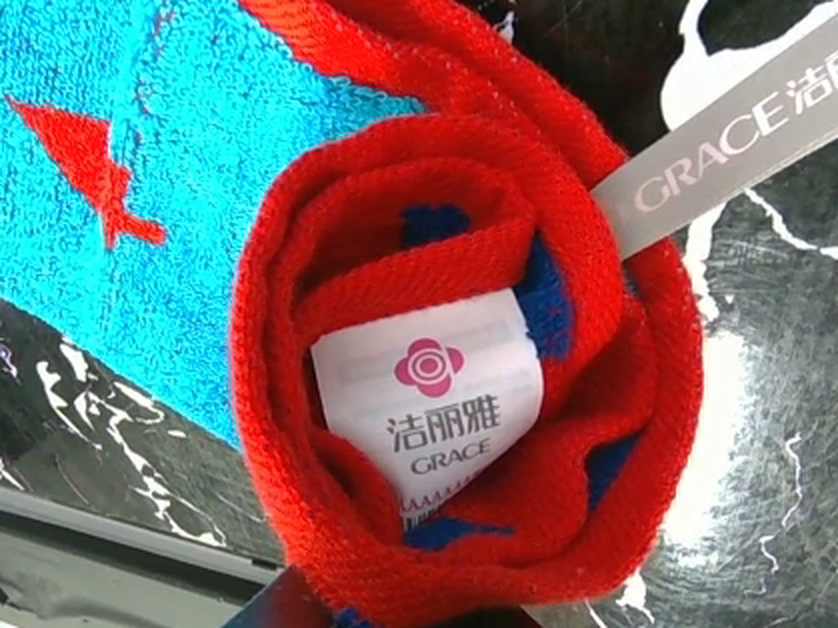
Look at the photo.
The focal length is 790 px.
How far must I push the gripper forward so the fingertips line up with the towel at pixel (217, 141)?
[A] 0.04 meters [B] 0.09 meters [C] 0.39 meters [D] 0.19 meters
Answer: A
What's the sideways correction so the jaws line up with the towel at pixel (217, 141)?
[A] right by 0.03 meters [B] left by 0.03 meters
Answer: B
What is the Euclidean distance from the gripper fingertips to the white label at pixel (435, 387)?
[A] 0.05 meters [B] 0.03 meters [C] 0.14 meters [D] 0.08 meters
Answer: A
